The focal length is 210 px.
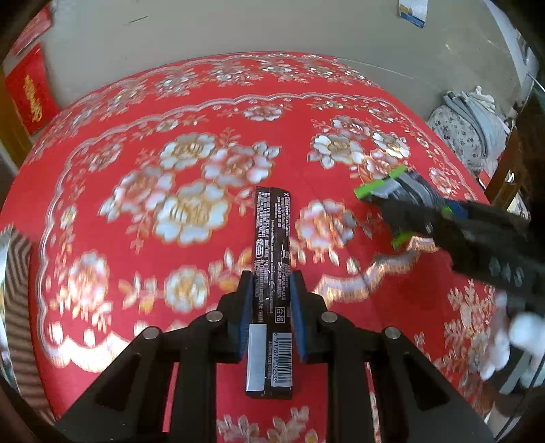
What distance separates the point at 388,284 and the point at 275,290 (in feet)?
0.289

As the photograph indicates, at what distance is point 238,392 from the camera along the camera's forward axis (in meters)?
0.092

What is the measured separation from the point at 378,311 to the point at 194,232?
0.143 meters

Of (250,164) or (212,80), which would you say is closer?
(250,164)

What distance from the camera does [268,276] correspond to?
0.394ft

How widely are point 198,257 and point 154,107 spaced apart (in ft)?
0.817

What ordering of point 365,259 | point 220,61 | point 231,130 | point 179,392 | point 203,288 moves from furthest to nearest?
1. point 220,61
2. point 231,130
3. point 365,259
4. point 203,288
5. point 179,392

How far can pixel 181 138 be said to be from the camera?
0.645 ft

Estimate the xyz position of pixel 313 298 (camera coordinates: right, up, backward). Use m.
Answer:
(0.020, -0.034, -0.092)

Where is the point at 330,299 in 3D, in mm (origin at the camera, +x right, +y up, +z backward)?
(39, -48, -127)

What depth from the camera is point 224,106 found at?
236mm

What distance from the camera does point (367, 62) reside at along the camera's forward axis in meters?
0.510

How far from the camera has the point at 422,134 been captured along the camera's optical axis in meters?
0.268

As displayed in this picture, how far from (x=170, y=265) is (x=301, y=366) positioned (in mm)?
106

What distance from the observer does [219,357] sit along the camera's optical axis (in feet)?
0.212

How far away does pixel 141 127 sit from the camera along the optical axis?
20.6 centimetres

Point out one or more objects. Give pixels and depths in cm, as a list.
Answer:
- packet (395,190): 12.8 cm
- red flowered tablecloth (170,153): 18.3 cm
- long dark brown snack bar (272,245): 13.2 cm

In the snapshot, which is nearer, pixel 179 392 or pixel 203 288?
pixel 179 392
